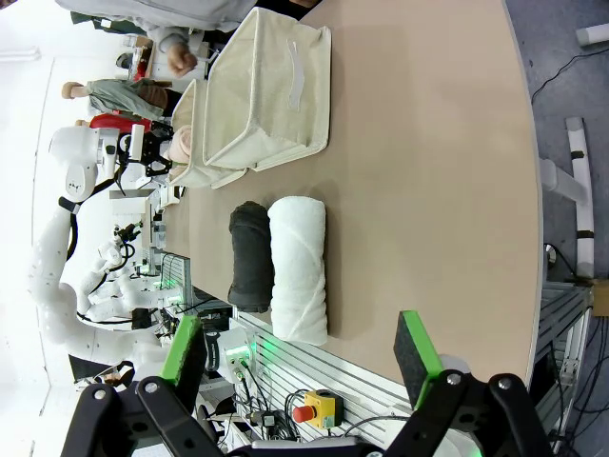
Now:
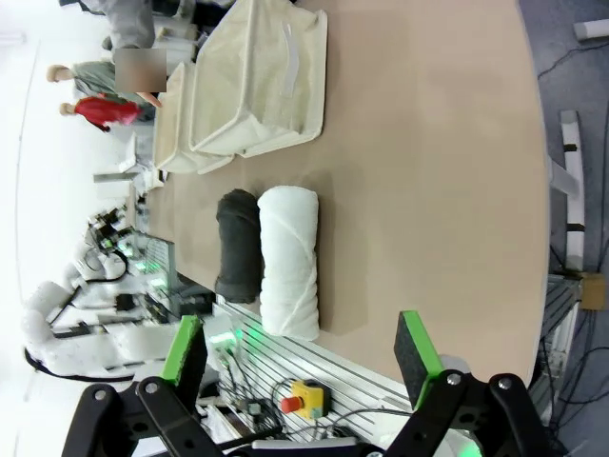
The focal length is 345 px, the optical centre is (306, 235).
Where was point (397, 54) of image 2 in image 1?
[396, 67]
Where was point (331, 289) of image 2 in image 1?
[339, 296]
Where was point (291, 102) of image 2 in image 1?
[298, 116]
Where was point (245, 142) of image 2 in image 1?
[256, 155]
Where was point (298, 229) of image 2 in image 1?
[306, 238]
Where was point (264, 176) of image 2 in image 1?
[274, 188]
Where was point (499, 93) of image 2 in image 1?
[491, 99]
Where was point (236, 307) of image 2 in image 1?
[250, 319]
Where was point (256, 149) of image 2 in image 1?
[266, 163]
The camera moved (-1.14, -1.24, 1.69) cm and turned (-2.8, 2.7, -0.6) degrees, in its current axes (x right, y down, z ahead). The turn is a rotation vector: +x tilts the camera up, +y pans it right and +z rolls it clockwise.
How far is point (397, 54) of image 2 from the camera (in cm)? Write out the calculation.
Same point in image 1: (396, 67)
Lens distortion: too large to triangulate
Depth by eye: about 36.6 cm
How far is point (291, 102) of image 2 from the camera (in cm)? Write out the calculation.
Same point in image 1: (298, 116)
Lens distortion: too large to triangulate
Depth by eye: about 46.0 cm
